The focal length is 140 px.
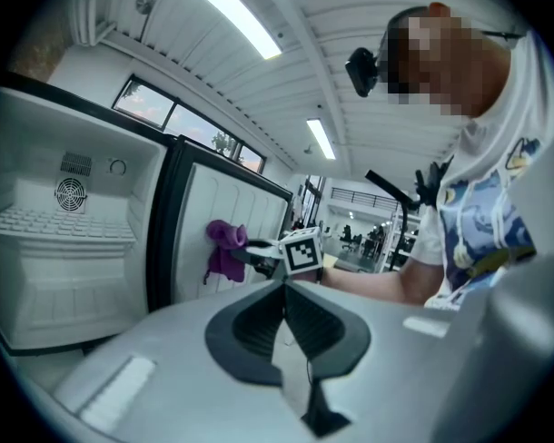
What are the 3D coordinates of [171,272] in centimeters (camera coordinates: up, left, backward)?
(-9.5, 19.1, -20.7)

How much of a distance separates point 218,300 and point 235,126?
3.065 metres

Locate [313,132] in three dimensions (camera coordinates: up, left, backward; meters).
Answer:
(1.316, -0.538, -1.747)

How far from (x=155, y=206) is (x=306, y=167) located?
408.5 centimetres

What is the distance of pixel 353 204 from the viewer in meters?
3.632

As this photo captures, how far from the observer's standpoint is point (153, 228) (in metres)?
0.183

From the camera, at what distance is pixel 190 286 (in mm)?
237

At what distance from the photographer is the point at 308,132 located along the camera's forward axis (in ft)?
7.488

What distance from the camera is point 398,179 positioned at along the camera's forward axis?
264.6 cm

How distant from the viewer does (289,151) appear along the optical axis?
335.7 centimetres

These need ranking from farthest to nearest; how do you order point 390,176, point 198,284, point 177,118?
point 390,176, point 177,118, point 198,284

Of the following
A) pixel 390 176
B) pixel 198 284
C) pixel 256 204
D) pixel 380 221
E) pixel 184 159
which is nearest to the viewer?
pixel 184 159

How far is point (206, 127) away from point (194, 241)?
2783mm

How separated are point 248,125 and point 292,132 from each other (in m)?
0.919

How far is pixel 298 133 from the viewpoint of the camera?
244.1 centimetres

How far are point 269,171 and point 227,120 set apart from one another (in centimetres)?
161.4

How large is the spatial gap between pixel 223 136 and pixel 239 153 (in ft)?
1.736

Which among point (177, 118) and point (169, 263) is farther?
point (177, 118)

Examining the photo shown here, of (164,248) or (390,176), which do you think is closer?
(164,248)

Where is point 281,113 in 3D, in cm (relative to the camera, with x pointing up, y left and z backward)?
(184.0, -6.1, -193.8)

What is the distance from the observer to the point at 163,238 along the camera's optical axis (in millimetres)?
187

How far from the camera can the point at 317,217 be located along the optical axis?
13.517 feet

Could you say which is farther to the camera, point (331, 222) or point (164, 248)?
point (331, 222)
